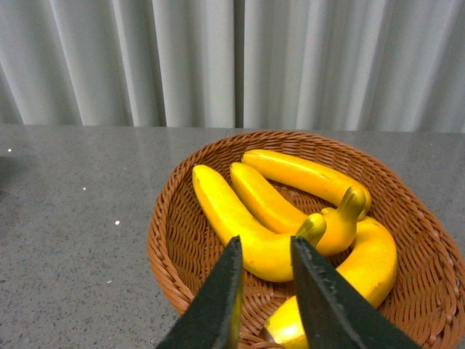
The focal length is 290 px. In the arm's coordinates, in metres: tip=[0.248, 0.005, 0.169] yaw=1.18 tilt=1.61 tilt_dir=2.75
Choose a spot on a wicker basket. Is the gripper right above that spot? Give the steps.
Wicker basket: pixel (425, 303)
Where the gripper would land: below the image
Offset right in the image ≈ 0.127 m
Offset up in the image ≈ 0.063 m
Image right, in the arm's axes = (cos(yaw), sin(yaw)) = (cos(1.18), sin(1.18)) = (0.381, 0.925)
Image up, in the arm's axes = (-sin(yaw), cos(yaw)) = (-0.925, 0.381)
Move = offset right × image right + offset up × image up = 0.127 × (0.381, 0.925) + 0.063 × (-0.925, 0.381) = (-0.010, 0.141) m
New position = tip + move = (0.248, 0.005) + (-0.010, 0.141) = (0.238, 0.146) m
Distance to move = √((-0.010)² + 0.141²) = 0.141 m
Lined up (within 0.02 m)? 0.141 ≥ 0.02, so no
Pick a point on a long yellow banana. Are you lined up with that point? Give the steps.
Long yellow banana: pixel (318, 179)
Where the gripper would land: below the image
Offset right in the image ≈ 0.094 m
Offset up in the image ≈ 0.236 m
Image right, in the arm's axes = (cos(yaw), sin(yaw)) = (cos(1.18), sin(1.18)) = (0.381, 0.925)
Image up, in the arm's axes = (-sin(yaw), cos(yaw)) = (-0.925, 0.381)
Move = offset right × image right + offset up × image up = 0.094 × (0.381, 0.925) + 0.236 × (-0.925, 0.381) = (-0.182, 0.177) m
New position = tip + move = (0.248, 0.005) + (-0.182, 0.177) = (0.066, 0.182) m
Distance to move = √((-0.182)² + 0.177²) = 0.254 m
Lined up (within 0.02 m)? 0.254 ≥ 0.02, so no
